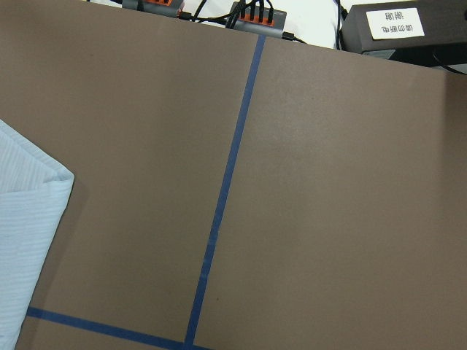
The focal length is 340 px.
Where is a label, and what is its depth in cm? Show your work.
Location: (398, 23)
Edge pixels: (369, 26), (420, 21)
Size in pixels = sqrt((420 - 369)^2 + (26 - 21)^2) = 51 px
Real size ≈ 7.9 cm
Depth = focal length * real size / size in pixels = 340 * 7.9 / 51 = 52.7 cm
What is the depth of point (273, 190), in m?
0.410
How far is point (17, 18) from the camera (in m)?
0.462
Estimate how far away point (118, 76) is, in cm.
44.3
